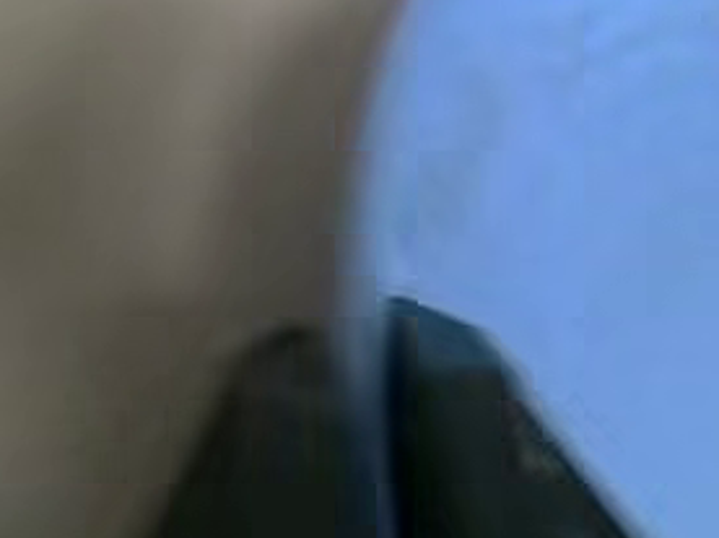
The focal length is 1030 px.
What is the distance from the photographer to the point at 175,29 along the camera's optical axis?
0.401 ft

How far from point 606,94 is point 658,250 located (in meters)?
0.021

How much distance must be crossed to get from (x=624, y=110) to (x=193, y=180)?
5.7 cm

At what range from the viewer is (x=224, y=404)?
0.077m

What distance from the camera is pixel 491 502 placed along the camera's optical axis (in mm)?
70

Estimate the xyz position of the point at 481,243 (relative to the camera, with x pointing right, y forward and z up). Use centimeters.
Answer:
(1.3, 11.5, 0.3)

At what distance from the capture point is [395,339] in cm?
8.5

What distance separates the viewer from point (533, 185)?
0.122m

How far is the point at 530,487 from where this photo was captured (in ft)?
0.234

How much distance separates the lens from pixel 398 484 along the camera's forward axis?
76 mm

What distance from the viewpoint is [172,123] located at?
0.118 metres

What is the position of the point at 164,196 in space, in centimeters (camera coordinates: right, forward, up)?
(-2.2, 11.4, 0.8)

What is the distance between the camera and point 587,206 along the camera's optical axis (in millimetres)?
126

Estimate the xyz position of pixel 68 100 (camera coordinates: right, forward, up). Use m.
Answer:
(-0.033, 0.115, 0.019)
